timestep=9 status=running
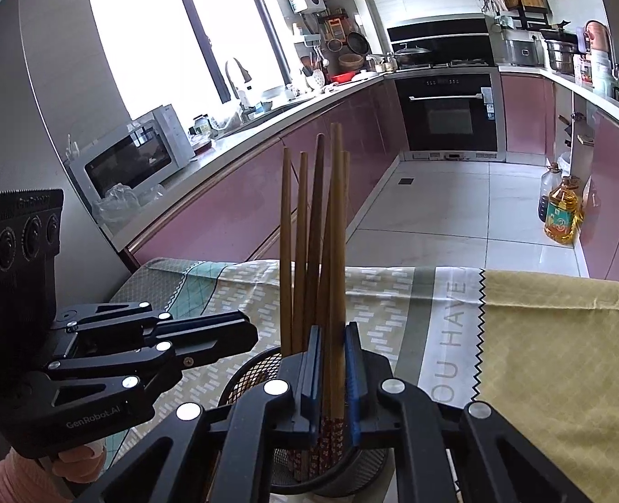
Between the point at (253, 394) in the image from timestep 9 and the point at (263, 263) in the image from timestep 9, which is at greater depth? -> the point at (263, 263) in the image from timestep 9
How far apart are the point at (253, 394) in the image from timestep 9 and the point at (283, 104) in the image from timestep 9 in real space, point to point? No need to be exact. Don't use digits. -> six feet
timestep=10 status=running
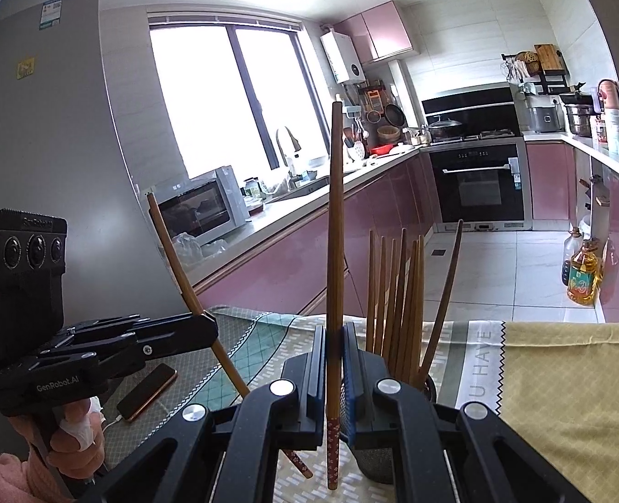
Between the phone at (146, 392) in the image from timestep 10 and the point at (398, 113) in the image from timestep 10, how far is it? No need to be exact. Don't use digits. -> ten feet
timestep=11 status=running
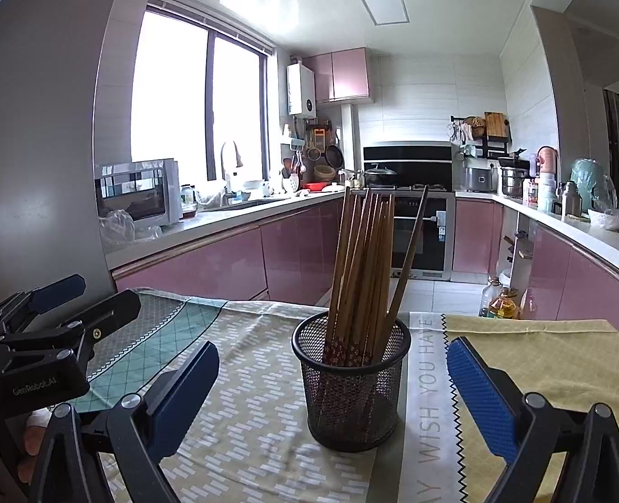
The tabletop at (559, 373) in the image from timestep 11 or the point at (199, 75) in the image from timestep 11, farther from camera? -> the point at (199, 75) in the image from timestep 11
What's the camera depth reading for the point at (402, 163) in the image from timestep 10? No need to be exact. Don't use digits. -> six feet
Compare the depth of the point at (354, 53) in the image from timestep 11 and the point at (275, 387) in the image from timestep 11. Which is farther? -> the point at (354, 53) in the image from timestep 11
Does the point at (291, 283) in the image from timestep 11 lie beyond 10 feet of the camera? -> nope
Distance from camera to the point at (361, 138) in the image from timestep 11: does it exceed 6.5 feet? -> yep
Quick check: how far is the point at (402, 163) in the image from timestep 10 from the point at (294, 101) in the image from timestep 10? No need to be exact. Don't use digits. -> three feet
